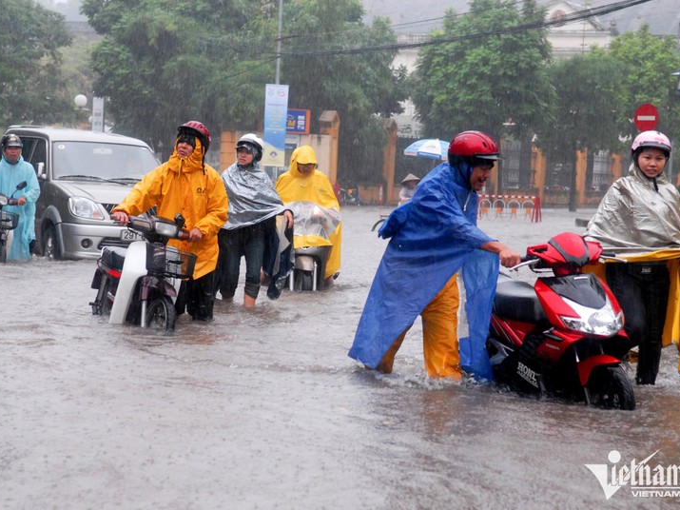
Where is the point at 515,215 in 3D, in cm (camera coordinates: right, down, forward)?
(572, -128, 3675)

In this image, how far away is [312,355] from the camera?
7.83m

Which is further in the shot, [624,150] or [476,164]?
[624,150]

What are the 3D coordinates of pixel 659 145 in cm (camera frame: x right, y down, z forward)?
(187, -64, 662)

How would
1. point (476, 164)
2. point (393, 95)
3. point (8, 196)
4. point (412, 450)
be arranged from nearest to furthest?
point (412, 450)
point (476, 164)
point (8, 196)
point (393, 95)

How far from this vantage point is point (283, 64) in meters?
39.9

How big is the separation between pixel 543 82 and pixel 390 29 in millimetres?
6035

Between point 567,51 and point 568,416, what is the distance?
58789 millimetres

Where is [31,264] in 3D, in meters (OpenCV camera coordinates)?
(-3.69, 0.12, 13.58)

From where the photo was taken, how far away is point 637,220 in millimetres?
6759

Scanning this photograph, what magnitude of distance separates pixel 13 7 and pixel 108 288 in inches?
1259

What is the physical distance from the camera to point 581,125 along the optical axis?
1748 inches

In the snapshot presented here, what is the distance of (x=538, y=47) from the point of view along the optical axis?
42.1 meters

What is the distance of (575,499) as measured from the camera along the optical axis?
434cm

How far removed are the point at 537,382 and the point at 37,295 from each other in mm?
5900

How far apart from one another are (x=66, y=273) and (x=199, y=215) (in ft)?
15.3

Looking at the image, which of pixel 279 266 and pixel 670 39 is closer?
pixel 279 266

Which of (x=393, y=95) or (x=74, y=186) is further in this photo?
(x=393, y=95)

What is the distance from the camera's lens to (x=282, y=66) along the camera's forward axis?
39.9 meters

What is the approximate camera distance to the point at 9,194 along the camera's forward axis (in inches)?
541

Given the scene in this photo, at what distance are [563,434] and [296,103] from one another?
3703 cm

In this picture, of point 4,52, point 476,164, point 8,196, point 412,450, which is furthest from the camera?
point 4,52

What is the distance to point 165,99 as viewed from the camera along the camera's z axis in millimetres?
40724
